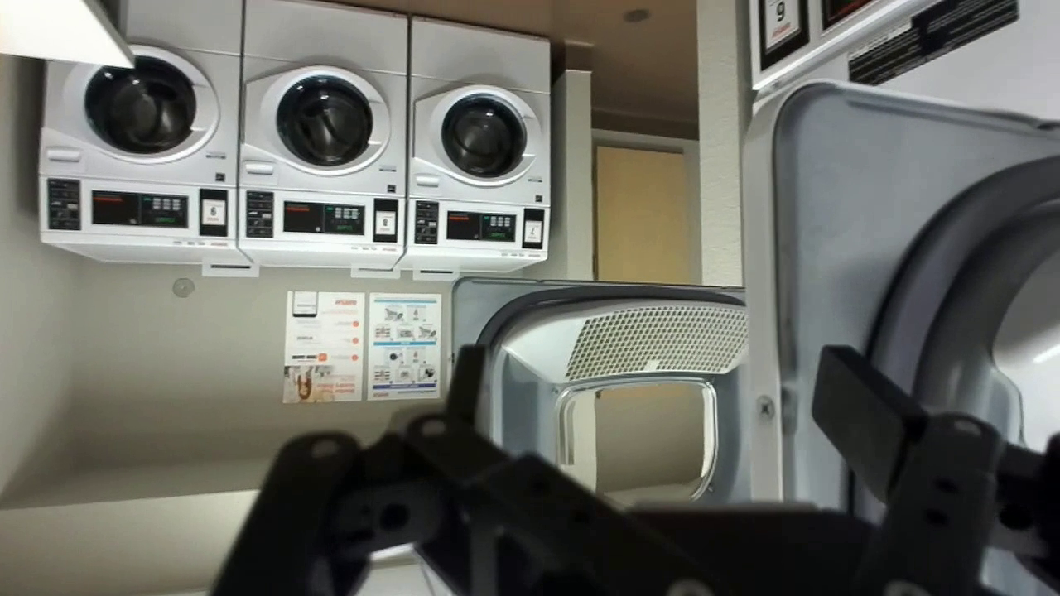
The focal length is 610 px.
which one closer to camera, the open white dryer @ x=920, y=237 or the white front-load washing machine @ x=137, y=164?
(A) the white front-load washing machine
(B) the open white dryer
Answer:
B
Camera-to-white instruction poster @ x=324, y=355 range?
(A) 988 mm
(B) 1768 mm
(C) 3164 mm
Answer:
C
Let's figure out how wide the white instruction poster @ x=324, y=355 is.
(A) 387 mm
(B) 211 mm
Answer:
A
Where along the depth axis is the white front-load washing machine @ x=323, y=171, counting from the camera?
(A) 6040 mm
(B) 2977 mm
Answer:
B
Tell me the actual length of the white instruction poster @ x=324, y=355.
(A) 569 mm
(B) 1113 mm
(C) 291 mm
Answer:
A
